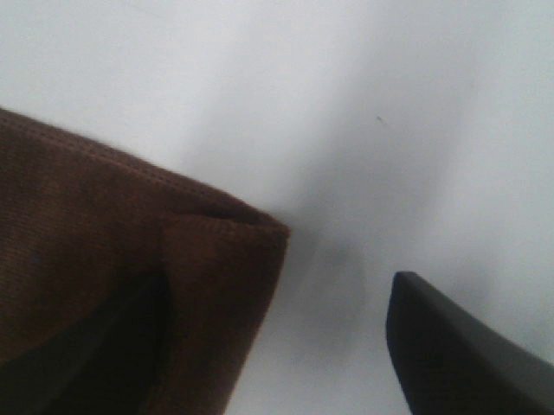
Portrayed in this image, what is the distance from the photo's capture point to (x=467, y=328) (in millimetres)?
88

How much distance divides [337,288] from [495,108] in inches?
3.34

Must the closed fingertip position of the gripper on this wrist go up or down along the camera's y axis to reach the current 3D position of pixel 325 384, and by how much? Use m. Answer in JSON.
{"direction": "down", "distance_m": 0.028}

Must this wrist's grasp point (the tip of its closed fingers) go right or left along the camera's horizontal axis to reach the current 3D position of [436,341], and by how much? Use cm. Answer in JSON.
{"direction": "right", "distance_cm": 3.3}

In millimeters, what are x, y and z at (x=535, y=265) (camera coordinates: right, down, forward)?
(92, 26, 156)

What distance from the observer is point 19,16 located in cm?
12.6

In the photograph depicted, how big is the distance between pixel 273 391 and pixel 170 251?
53 millimetres

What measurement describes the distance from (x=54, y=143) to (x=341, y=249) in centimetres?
9.1

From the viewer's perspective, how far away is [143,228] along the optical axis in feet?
0.405

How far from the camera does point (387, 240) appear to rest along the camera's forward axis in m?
0.146

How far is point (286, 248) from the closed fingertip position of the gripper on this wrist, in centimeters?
2.0

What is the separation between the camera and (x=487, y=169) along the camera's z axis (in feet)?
0.505

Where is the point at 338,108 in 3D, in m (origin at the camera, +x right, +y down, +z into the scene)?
(0.021, -0.028, 0.146)

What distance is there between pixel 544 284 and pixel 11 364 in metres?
0.163

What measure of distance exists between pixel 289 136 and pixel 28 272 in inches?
3.35

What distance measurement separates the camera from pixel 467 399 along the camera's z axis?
0.258ft

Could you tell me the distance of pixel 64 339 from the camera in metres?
0.082

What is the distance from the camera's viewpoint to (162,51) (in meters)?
0.133

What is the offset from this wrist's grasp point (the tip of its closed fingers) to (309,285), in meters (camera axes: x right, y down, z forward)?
(0.010, -0.002, 0.017)

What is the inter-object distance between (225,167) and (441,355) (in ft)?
0.268

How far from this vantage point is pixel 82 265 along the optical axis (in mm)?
120

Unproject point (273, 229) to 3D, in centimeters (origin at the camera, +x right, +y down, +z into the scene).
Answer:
(-0.1, 1.1, 12.9)
